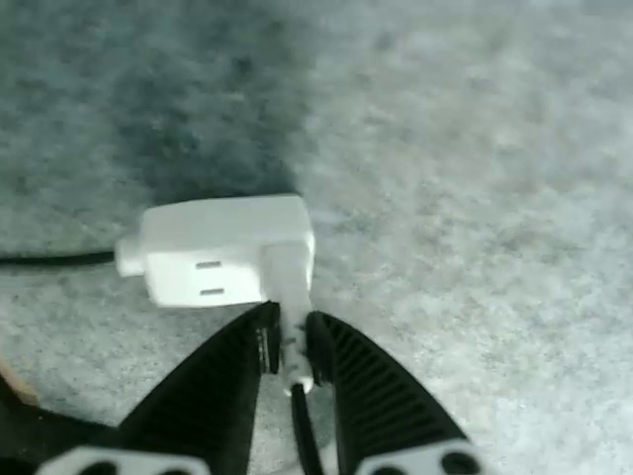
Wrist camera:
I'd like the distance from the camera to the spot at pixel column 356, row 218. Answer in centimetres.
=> 14.2 cm
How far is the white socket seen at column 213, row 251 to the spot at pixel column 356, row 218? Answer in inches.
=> 1.8 in
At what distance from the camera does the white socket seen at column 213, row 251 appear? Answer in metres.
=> 0.128 m
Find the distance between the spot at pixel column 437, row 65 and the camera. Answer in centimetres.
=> 11.6 cm
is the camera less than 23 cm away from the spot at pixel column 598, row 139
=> Yes
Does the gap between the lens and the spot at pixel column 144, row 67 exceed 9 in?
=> No
